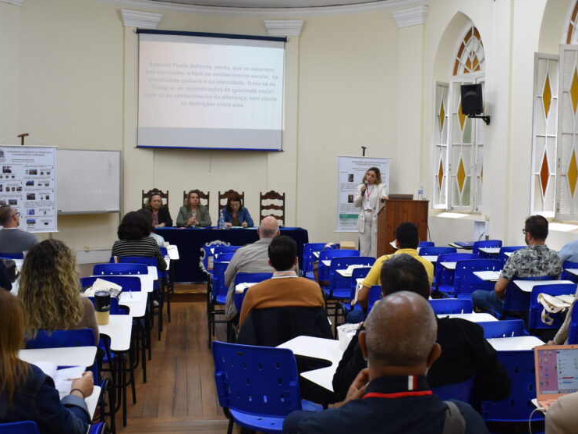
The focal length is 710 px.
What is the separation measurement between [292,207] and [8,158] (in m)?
4.39

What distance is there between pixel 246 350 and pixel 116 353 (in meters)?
0.96

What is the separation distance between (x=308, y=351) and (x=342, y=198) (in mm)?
8350

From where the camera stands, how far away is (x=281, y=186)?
12001 mm

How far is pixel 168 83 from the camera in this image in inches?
456

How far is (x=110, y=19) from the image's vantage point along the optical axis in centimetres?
1155

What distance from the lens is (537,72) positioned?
8.09 meters

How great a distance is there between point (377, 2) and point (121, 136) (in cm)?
466

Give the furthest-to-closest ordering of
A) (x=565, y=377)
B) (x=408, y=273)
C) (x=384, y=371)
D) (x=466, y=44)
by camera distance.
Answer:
(x=466, y=44) → (x=408, y=273) → (x=565, y=377) → (x=384, y=371)

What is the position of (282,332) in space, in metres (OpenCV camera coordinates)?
(-0.03, 0.60, 3.72)

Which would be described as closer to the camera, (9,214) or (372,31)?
(9,214)

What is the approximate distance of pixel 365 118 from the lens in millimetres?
11969

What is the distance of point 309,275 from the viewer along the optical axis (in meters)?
7.95

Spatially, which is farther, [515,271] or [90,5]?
[90,5]

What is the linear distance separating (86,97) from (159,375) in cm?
714

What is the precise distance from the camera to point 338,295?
646 cm

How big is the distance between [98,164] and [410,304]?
33.0ft

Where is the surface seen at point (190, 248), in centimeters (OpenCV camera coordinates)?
(-125, 41, 925)

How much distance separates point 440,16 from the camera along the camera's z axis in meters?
10.7

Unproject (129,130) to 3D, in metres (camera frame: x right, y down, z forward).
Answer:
(-2.53, -1.37, 11.64)

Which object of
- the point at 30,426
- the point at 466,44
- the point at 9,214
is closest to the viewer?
the point at 30,426

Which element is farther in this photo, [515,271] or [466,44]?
[466,44]

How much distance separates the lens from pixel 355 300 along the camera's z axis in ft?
14.9
